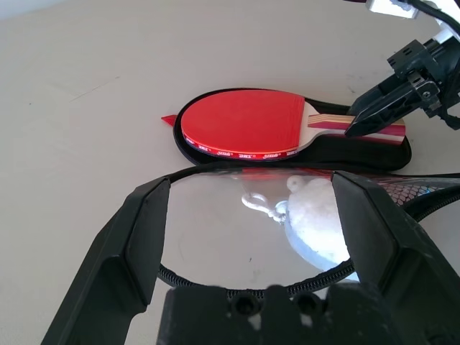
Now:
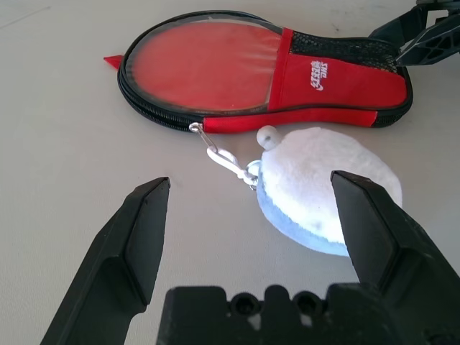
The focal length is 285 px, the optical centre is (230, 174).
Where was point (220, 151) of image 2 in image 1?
[254, 195]
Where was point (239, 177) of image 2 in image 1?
[269, 215]
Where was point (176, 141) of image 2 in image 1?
[216, 183]
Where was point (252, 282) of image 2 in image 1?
hidden
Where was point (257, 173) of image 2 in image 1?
[285, 211]
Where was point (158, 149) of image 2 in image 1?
[202, 189]
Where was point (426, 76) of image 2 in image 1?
[433, 133]
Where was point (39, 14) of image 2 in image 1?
[109, 78]
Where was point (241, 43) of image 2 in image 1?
[271, 104]
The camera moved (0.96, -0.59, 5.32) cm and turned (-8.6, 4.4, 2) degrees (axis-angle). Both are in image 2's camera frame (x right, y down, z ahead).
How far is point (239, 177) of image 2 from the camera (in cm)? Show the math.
Same point in image 1: (269, 215)
Lens distortion: small
Without the rotation = (269, 215) rotated by (8.6, -4.4, -2) degrees = (247, 171)
Disparity in x = 247 - 239 = 8 px, too small to triangulate
Depth by eye ≈ 23.2 cm
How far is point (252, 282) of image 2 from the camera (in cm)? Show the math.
Same point in image 1: hidden, so can't triangulate
Depth by eye ≈ 18.8 cm
